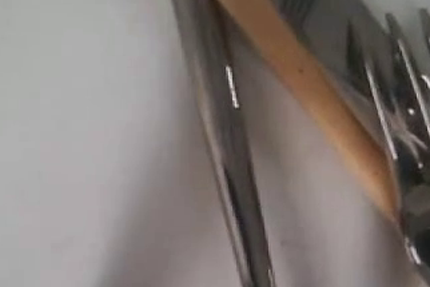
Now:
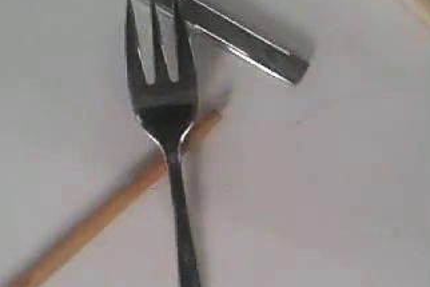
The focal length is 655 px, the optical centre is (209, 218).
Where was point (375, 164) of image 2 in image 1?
out of view
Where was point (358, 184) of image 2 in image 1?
out of view
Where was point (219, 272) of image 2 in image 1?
out of view
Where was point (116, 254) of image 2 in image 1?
out of view
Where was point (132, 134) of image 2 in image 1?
out of view
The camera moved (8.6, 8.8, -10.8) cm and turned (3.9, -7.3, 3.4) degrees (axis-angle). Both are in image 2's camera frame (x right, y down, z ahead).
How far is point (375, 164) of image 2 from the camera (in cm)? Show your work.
Same point in image 1: out of view, so can't triangulate
Depth by eye ≈ 23.5 cm
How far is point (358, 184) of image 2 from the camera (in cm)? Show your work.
Same point in image 1: out of view, so can't triangulate
Depth by eye ≈ 23.5 cm
